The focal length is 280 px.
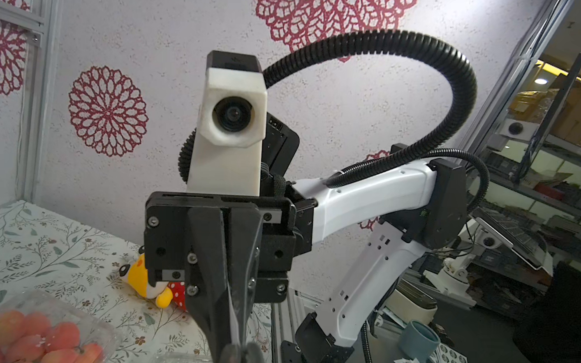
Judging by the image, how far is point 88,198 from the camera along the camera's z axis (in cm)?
67.9

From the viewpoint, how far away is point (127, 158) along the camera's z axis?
668 mm

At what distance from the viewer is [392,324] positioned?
0.864 metres

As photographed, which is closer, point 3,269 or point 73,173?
point 3,269

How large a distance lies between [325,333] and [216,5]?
0.654 meters

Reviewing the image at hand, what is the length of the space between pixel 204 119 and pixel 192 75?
580mm

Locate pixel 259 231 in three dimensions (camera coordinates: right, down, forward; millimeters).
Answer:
(-17, 25, 144)

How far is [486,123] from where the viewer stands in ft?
2.312

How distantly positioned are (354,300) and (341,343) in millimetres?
70

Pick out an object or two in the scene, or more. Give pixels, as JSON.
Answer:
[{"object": "clear orange-red strawberry box", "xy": [35, 357]}]

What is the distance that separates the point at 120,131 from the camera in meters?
0.652

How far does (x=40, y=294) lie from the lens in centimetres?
36.5

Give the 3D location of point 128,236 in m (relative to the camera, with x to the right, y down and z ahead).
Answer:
(-0.461, 0.146, 0.715)

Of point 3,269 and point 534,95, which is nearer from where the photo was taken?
point 3,269

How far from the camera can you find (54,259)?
507 mm

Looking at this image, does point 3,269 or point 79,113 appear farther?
point 79,113

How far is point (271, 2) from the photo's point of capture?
24.67 inches

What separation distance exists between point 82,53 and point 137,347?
624 mm
